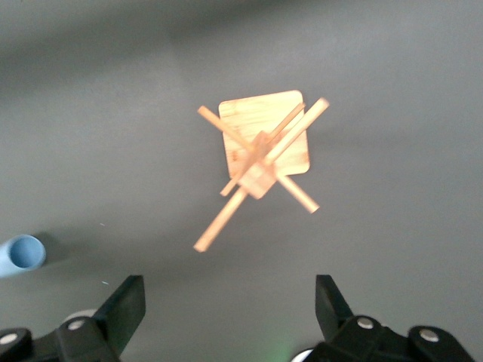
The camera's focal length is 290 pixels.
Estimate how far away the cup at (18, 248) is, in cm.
65.2
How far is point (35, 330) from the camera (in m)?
0.75
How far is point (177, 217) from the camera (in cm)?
64.6
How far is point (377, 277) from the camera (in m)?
0.65
